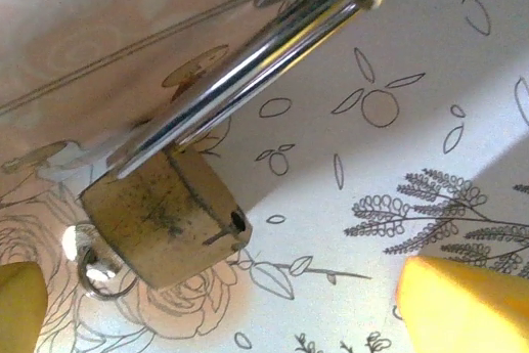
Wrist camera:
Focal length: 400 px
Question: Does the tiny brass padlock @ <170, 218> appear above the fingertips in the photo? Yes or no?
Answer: Yes.

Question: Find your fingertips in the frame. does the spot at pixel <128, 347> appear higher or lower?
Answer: Lower.

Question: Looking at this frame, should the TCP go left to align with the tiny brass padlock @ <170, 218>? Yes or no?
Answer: Yes.

